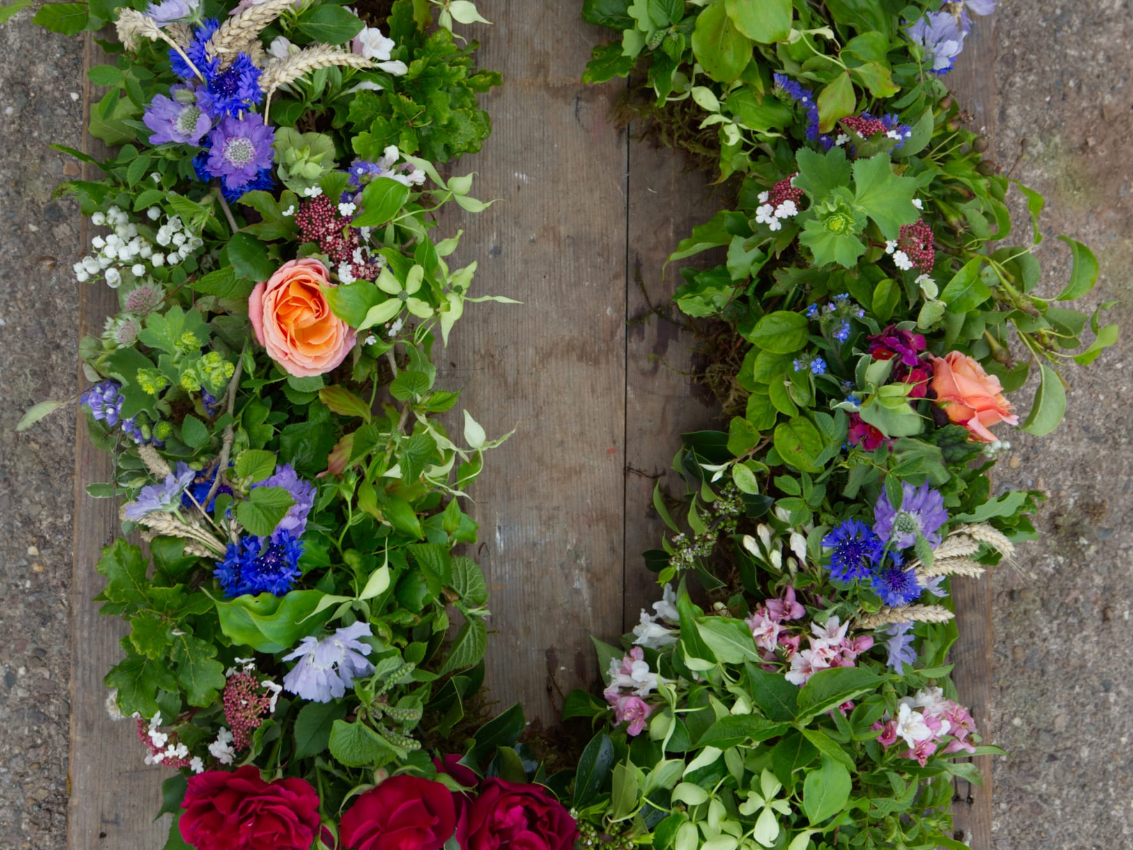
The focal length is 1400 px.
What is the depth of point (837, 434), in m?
0.725
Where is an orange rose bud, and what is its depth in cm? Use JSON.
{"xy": [300, 319], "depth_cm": 65.5}
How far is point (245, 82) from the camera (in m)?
0.664
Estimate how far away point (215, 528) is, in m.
0.680
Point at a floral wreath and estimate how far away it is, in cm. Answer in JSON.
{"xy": [347, 248], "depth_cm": 67.3}
